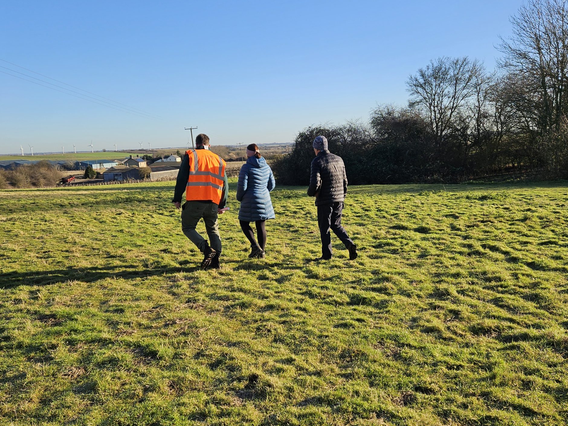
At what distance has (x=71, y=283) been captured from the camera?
6.25m

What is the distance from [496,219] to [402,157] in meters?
16.4

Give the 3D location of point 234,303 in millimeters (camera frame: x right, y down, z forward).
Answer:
(-639, 1183, 5261)

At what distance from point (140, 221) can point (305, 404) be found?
33.4 feet

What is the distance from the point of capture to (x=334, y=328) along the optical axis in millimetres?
4398

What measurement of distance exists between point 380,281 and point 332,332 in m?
2.01

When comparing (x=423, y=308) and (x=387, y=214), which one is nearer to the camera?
(x=423, y=308)

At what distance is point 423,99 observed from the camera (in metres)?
33.7

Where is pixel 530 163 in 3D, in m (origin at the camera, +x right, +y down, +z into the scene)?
(15.85, -3.14, 26.16)

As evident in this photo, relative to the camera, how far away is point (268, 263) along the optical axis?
7209 millimetres

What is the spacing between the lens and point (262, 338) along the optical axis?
4.24 m

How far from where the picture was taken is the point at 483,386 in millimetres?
3142

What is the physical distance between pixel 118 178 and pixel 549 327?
8340cm

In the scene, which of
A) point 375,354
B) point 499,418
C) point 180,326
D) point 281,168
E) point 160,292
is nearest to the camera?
point 499,418

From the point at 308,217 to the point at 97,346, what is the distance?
842 cm

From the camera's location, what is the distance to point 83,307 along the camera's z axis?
17.3ft

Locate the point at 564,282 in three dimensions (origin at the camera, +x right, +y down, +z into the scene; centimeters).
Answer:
(391, 98, 553)

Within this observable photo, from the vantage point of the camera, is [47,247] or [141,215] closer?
[47,247]

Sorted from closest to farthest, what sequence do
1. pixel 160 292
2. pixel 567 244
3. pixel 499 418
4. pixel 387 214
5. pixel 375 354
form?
pixel 499 418 → pixel 375 354 → pixel 160 292 → pixel 567 244 → pixel 387 214

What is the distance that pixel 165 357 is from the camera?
384 cm

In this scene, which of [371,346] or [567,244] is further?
[567,244]

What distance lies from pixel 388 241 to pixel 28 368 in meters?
6.72

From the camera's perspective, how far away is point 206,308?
513 cm
